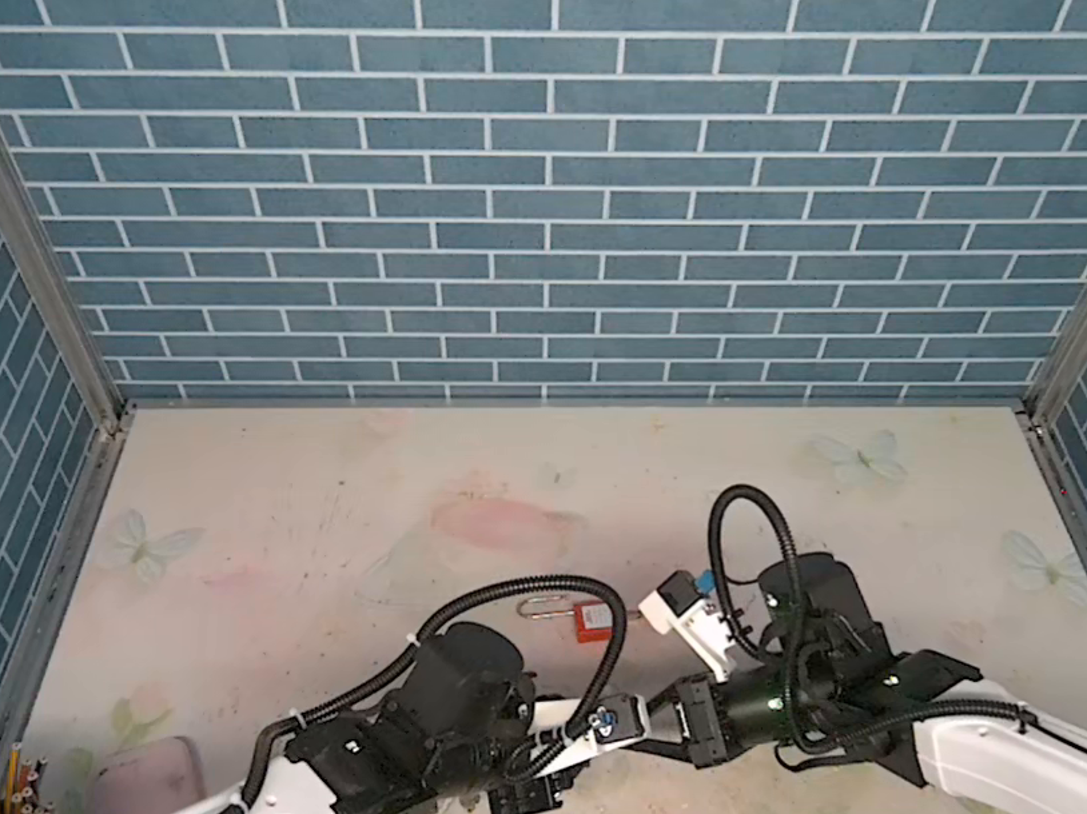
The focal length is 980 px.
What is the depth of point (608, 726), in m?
0.675
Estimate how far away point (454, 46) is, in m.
0.919
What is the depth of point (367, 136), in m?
0.993
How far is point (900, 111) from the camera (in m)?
0.974
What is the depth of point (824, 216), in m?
1.066
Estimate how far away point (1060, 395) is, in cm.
124.7
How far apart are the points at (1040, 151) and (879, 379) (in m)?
0.330
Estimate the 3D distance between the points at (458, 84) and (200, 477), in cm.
54.3
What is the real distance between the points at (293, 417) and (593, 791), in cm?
60.8
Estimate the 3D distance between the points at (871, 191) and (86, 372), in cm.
93.5
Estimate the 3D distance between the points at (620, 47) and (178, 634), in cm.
73.8
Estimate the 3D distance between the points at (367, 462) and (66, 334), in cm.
38.2
